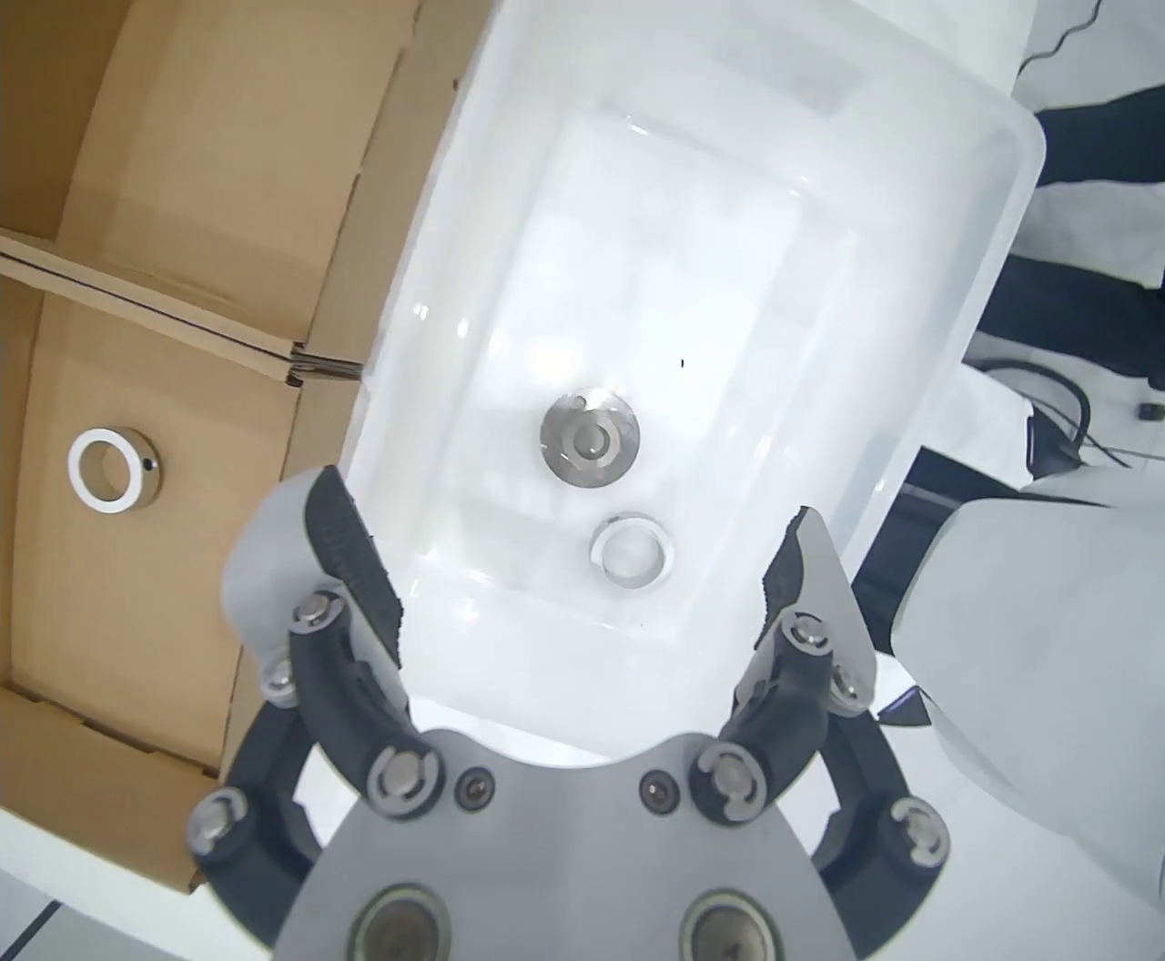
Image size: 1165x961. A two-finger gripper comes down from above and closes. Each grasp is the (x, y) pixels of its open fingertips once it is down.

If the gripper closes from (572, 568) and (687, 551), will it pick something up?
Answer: Yes

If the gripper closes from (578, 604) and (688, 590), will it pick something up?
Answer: No

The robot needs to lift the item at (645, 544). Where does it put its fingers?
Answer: [[577, 579], [684, 528]]

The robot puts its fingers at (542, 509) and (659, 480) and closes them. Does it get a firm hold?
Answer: No

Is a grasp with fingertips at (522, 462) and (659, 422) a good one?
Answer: Yes

